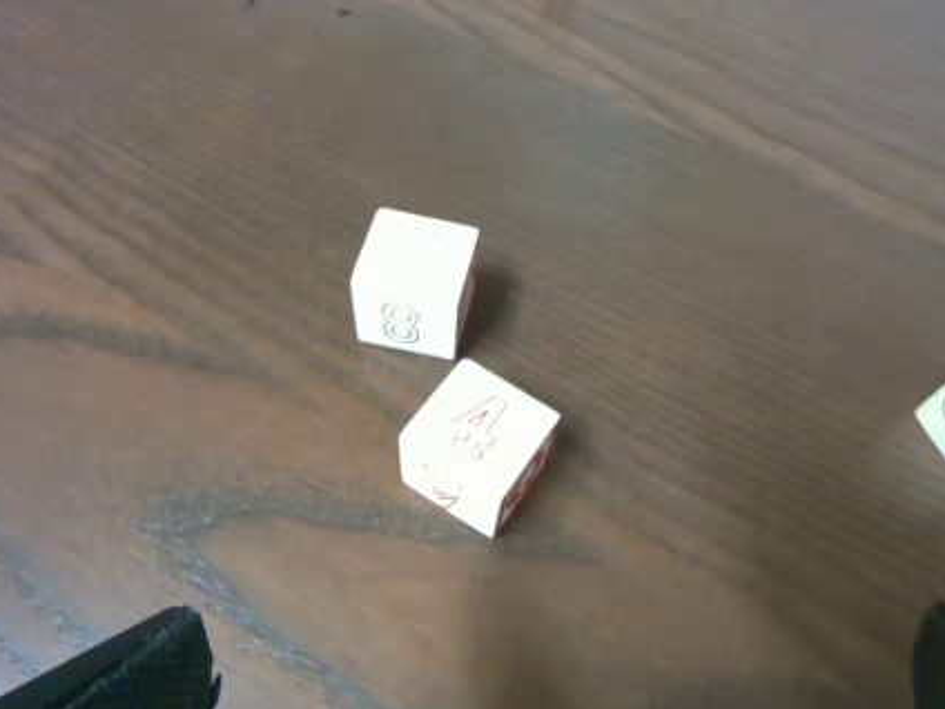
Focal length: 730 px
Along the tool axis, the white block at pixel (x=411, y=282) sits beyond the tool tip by 5 in.
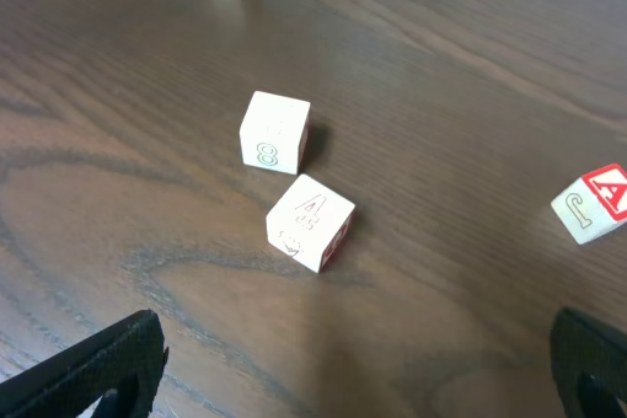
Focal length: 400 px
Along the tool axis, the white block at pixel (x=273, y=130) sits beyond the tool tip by 5 in.
